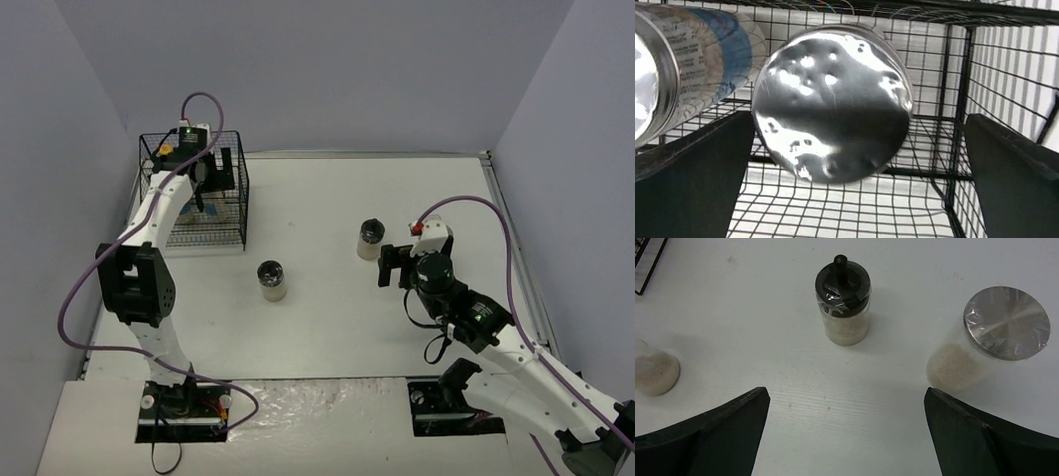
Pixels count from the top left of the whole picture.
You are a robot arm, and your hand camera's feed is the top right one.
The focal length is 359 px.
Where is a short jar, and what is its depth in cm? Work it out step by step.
Position in the image: (833, 105)
Opposite edges: (757, 133), (908, 76)
Size in the image = sqrt((908 - 757)**2 + (133 - 76)**2) = 161 px
Real size ~ 5.6 cm
Depth = focal length * real size / size in the image = 359 * 5.6 / 161 = 12.5 cm
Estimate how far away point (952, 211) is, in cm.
26.7
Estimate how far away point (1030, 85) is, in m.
0.31
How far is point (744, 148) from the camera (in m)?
0.14
